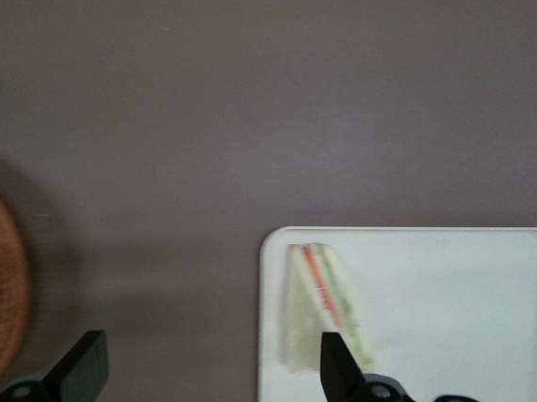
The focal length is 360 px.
**Where's the tray located at (447, 308) relative to the claw, left or right?**
right

**Would the tray located at (447, 308) remain out ahead of the end effector after it moves 21 centimetres forward? (yes/no)**
yes

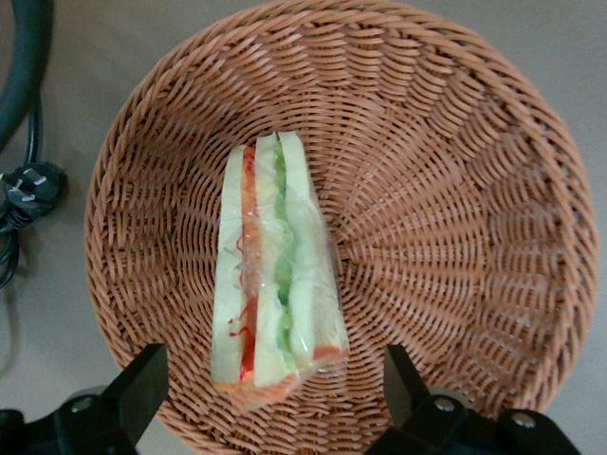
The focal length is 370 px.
**Where's the basket located at (456, 191) relative to the claw, left or right?**
right

**Would the basket located at (456, 191) remain out ahead of the end effector after it moves 10 centimetres forward? (yes/no)**
no

